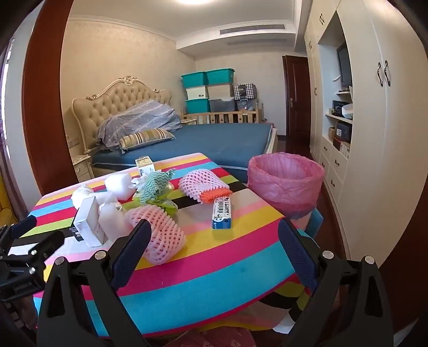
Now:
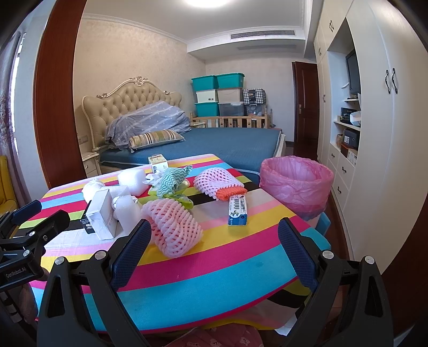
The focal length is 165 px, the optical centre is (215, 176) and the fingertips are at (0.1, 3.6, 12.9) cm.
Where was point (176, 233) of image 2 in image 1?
[157, 241]
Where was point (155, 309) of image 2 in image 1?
[142, 315]
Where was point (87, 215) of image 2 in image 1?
[75, 224]
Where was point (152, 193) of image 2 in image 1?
[135, 199]
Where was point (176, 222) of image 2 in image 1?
[158, 230]
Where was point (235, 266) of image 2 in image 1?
[219, 272]
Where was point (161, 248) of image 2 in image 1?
[145, 255]
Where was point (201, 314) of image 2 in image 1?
[187, 320]
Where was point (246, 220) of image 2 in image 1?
[230, 224]
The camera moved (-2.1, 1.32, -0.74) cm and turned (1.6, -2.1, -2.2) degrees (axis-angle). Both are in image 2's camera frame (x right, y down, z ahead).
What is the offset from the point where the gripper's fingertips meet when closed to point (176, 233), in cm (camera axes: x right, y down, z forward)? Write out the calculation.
Match in image 1: (157, 241)
Lens distortion: too large to triangulate
Depth by eye ≈ 20.6 cm
Right of the camera ≈ -5.2 cm
Down from the camera ≈ 7.6 cm
From the fingertips = (right, down, depth) - fingertips = (-5.2, 7.6, 20.6) - (0.1, 3.6, 12.9) = (-5.3, 4.0, 7.7) cm
If I closed now, would that point be between the fingertips? no
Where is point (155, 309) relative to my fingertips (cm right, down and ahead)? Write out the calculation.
Match in image 1: (142, 315)
Lens distortion: too large to triangulate
Depth by eye ≈ 14.4 cm
Right of the camera ≈ -7.5 cm
Down from the camera ≈ 16.5 cm
From the fingertips = (right, down, depth) - fingertips = (-7.5, 16.5, 14.4) - (0.1, 3.6, 12.9) = (-7.6, 12.9, 1.5) cm
If I closed now, would that point be between the fingertips? no
